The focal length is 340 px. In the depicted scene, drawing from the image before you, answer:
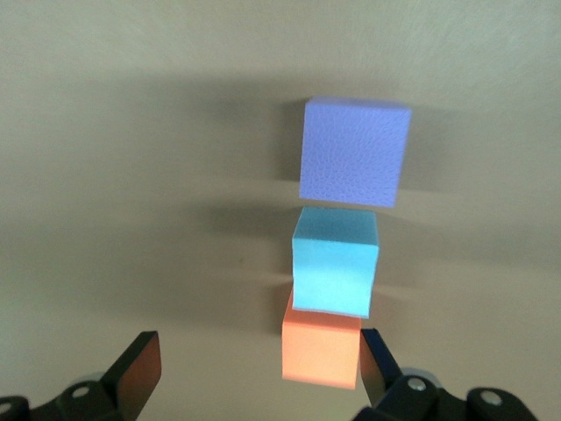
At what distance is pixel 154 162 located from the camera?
30.3cm

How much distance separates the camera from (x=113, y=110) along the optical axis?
290 mm

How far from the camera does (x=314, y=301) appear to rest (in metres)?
0.254

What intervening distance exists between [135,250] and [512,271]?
35.0 centimetres

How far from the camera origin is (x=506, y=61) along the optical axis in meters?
0.224

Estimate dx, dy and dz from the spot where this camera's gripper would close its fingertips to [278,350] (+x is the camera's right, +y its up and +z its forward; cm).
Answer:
(0.6, -9.0, 20.1)

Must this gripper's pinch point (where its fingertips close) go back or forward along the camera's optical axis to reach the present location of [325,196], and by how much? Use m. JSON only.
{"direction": "forward", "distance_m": 0.053}

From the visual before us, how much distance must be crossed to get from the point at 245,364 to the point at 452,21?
373 mm

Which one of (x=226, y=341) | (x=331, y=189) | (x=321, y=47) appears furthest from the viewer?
(x=226, y=341)

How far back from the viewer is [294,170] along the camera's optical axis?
0.280m

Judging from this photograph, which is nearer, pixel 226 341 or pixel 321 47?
pixel 321 47

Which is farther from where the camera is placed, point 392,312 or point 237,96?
point 392,312

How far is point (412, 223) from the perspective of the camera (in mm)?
281

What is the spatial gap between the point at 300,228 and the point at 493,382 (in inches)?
10.26

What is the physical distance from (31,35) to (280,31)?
0.683 ft

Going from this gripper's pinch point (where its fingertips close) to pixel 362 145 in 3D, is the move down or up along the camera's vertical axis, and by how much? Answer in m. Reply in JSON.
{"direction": "up", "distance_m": 0.099}

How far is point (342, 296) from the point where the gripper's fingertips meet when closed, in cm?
10.0

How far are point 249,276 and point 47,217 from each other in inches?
8.71

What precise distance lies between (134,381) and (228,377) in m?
0.305

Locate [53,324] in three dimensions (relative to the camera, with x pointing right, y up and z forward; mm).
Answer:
(-286, -141, 418)

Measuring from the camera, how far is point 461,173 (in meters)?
0.257

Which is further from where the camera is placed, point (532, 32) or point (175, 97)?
point (175, 97)

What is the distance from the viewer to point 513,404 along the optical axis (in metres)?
0.092

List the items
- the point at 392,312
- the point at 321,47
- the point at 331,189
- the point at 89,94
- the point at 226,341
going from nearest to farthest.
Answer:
the point at 331,189
the point at 321,47
the point at 89,94
the point at 392,312
the point at 226,341

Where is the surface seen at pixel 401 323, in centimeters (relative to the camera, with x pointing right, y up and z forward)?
(11.4, -10.6, 32.2)

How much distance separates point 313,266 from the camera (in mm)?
242

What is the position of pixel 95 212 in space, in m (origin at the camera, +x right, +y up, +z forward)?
(-0.187, -0.001, 0.337)
